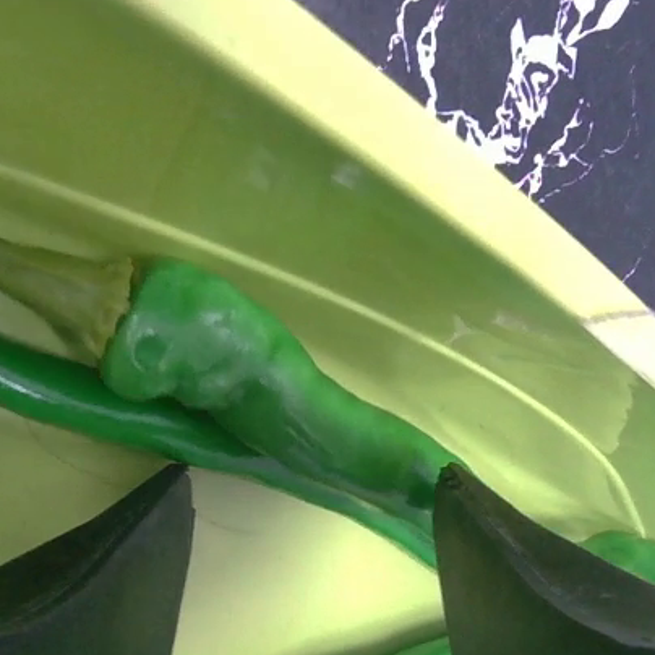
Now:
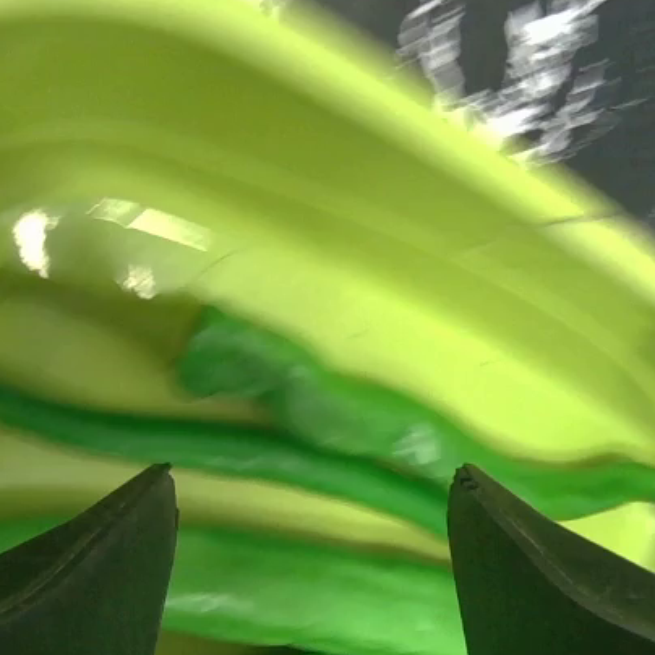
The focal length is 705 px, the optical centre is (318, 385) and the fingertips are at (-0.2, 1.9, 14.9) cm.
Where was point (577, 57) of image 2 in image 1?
[555, 91]
